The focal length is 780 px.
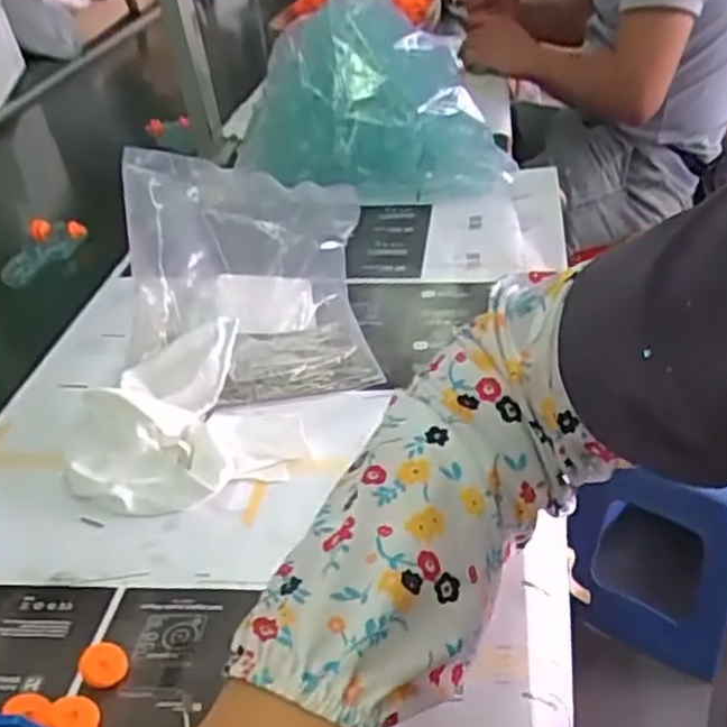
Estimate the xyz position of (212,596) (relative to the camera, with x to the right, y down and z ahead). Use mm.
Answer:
(-87, 136, 451)

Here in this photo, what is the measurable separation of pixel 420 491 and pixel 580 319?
0.093 m

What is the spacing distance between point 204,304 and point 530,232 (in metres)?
0.347

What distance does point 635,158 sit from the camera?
127.8 cm

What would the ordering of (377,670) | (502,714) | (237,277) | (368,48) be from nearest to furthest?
(377,670)
(502,714)
(237,277)
(368,48)

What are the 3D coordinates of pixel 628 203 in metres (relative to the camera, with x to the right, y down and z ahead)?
(0.433, -0.252, 1.304)

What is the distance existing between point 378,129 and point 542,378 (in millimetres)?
627

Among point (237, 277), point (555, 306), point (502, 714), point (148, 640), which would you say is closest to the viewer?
point (555, 306)

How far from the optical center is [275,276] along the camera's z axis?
0.752 m

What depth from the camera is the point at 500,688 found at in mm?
371

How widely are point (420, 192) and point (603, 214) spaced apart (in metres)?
0.498

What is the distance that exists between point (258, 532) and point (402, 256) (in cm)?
41.1

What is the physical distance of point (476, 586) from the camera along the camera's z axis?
28.9cm

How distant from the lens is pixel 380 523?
289 mm

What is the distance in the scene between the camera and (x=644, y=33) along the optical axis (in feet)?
3.651

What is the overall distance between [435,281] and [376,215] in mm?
173

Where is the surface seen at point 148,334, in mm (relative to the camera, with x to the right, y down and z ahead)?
(-169, -17, 669)

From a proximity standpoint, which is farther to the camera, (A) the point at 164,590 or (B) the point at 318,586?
(A) the point at 164,590

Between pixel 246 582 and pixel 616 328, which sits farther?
pixel 246 582

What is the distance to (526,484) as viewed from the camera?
0.329 m

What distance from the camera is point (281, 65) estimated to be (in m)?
0.975

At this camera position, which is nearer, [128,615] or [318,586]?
[318,586]

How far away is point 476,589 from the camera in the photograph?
0.289 m
